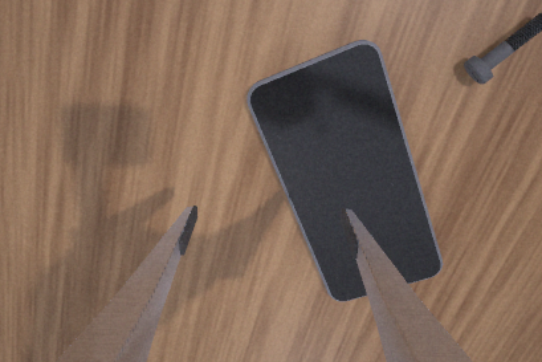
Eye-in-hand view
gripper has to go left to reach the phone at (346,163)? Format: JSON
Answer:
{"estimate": false}
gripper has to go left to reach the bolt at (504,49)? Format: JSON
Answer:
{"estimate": false}
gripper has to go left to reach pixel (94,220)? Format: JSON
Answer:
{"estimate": true}
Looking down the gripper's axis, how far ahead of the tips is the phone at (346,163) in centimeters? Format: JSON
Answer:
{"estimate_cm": 6.3}
